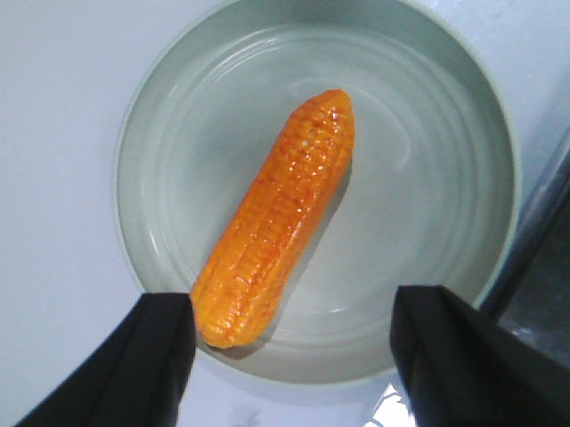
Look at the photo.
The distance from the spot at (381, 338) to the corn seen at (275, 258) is 0.068 meters.
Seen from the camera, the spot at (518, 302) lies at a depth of 0.184 meters.
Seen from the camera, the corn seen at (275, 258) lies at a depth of 0.198 meters.
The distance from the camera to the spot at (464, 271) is 0.205 meters.
